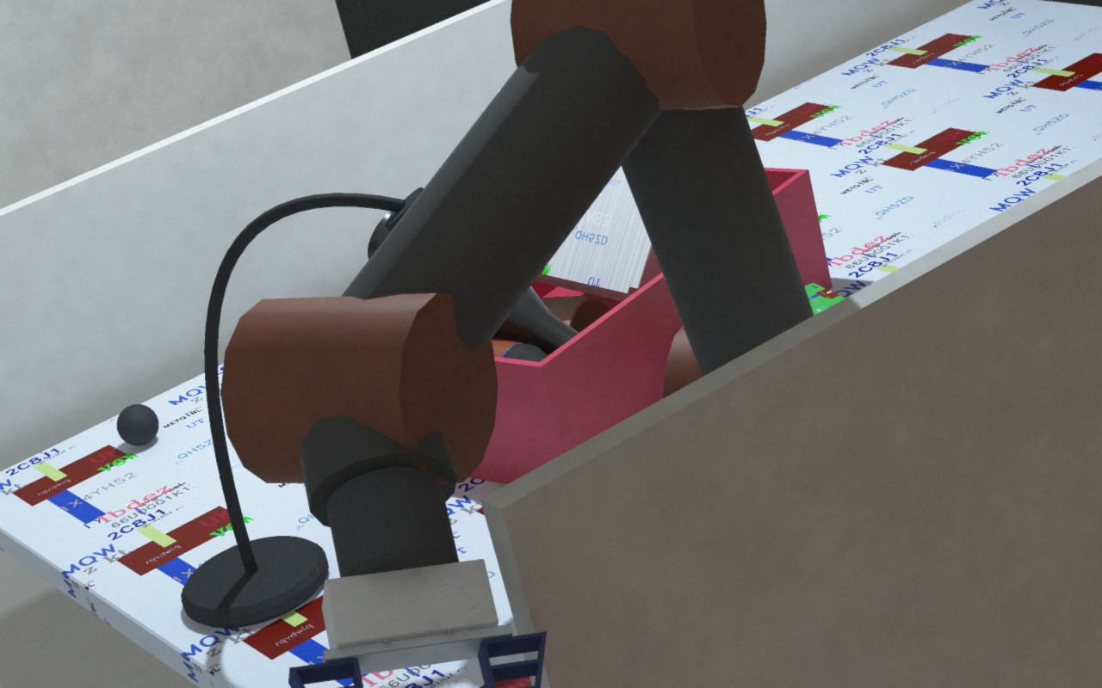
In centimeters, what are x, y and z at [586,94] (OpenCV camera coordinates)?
(2.0, -14.3, 132.5)

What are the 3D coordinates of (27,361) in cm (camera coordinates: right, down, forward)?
(-51.3, 1.7, 226.7)

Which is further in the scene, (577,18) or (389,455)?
(577,18)

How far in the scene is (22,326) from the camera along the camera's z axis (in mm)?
2257

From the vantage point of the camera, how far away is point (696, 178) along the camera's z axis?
1399 mm

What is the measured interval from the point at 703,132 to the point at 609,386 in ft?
1.871

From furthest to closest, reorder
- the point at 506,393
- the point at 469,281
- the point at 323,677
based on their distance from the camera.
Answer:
the point at 506,393 → the point at 469,281 → the point at 323,677

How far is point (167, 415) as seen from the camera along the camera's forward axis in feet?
7.420

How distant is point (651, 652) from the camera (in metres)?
1.304

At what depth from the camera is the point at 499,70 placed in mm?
2520

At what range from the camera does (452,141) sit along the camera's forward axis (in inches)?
98.55

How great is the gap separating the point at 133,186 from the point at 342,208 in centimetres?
24.2

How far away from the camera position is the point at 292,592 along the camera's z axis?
1.837m

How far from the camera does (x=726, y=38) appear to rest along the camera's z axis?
1.346 metres

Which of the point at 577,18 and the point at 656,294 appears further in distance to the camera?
the point at 656,294

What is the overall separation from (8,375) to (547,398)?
0.652 metres

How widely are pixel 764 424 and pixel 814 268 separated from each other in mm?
842

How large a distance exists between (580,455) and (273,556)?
0.692m

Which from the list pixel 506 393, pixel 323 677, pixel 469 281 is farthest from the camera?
pixel 506 393

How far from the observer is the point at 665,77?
4.370 ft

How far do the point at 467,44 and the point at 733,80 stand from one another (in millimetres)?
1163

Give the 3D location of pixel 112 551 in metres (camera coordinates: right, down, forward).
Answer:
(-0.382, 0.181, 2.015)

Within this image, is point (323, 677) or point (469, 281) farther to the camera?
point (469, 281)
